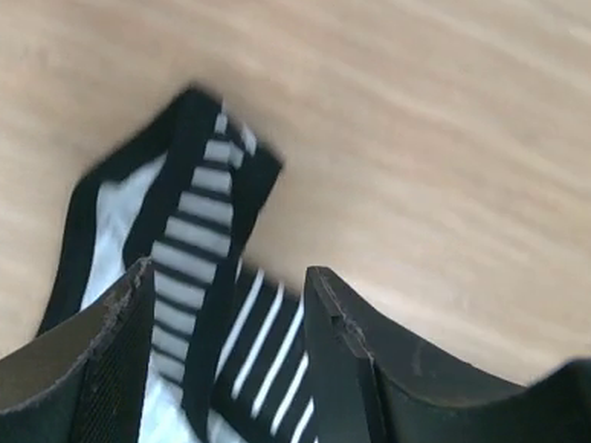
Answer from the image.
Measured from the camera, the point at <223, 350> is 21.8 cm away.
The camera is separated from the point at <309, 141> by 22.6 cm.
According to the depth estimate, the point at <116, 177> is 21.1 cm from the camera.
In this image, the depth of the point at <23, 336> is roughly 21.7 cm.
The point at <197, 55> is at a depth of 21.5 cm.
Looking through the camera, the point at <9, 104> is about 20.6 cm away.
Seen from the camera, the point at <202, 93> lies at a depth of 20.7 cm.
